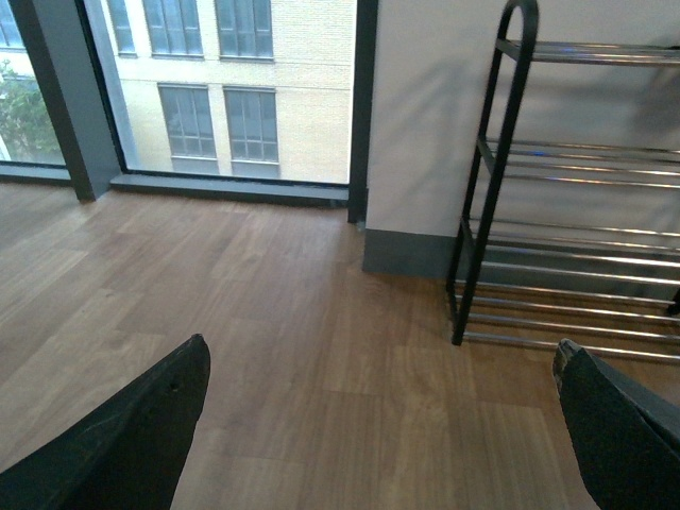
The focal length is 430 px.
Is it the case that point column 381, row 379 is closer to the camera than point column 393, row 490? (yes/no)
No

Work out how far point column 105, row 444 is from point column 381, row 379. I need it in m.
0.702

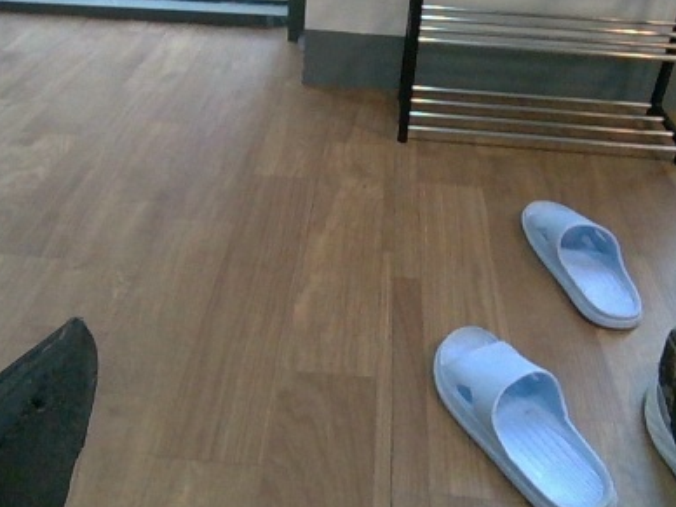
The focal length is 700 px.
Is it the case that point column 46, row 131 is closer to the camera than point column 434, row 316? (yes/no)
No

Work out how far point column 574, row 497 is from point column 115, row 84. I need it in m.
1.153

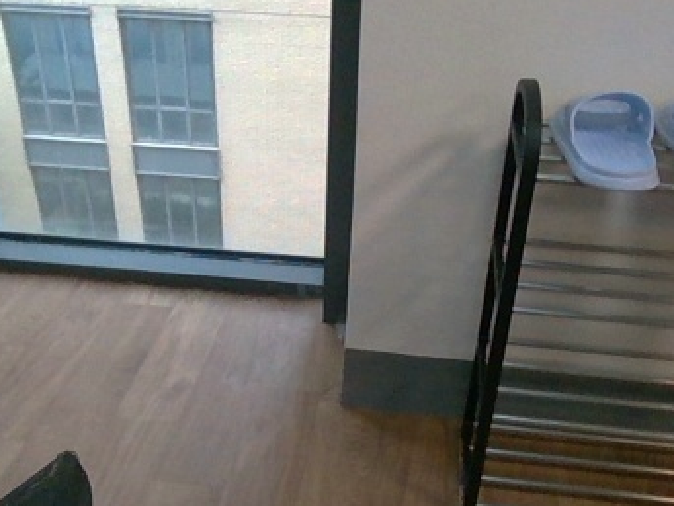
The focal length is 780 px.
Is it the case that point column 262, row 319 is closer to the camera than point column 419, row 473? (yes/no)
No

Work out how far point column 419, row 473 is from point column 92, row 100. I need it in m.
0.950

